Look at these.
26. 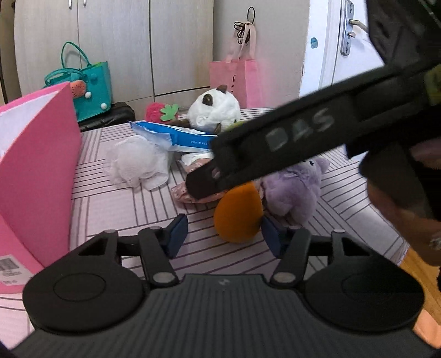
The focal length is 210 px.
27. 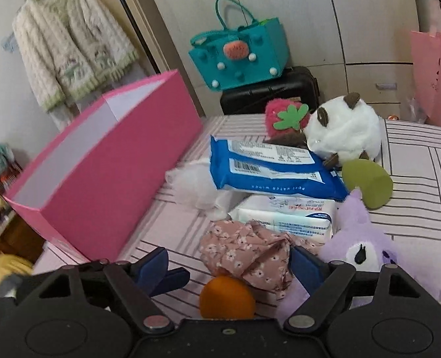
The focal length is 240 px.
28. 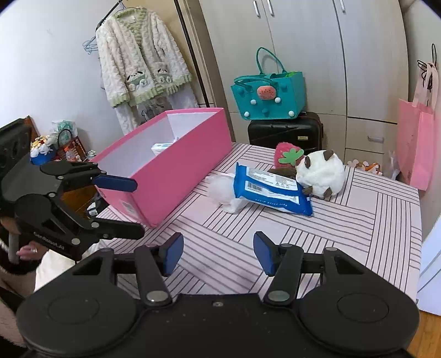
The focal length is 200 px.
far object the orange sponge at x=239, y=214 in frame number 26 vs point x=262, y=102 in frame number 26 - point x=262, y=102 in frame number 26
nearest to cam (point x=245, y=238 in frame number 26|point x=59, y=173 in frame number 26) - point x=245, y=238 in frame number 26
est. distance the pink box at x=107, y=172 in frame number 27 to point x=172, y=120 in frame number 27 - 13.4 cm
